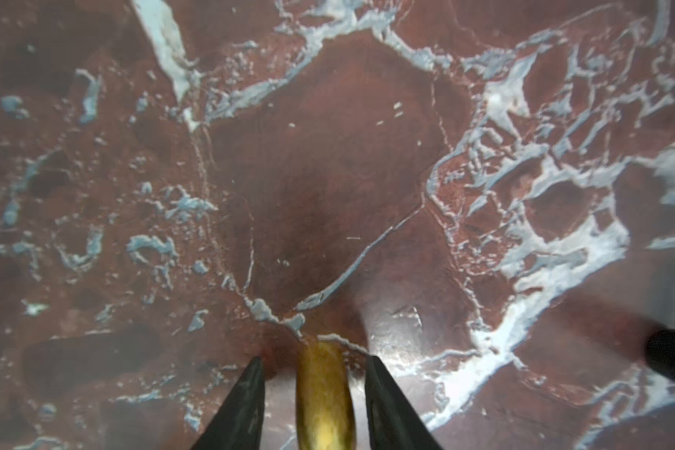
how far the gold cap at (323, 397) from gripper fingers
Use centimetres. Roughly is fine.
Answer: 2 cm
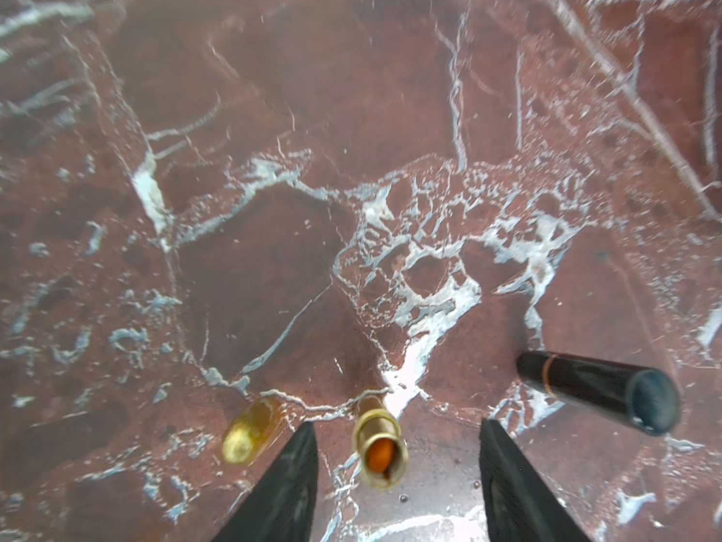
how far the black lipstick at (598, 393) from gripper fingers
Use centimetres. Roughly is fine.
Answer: 8 cm
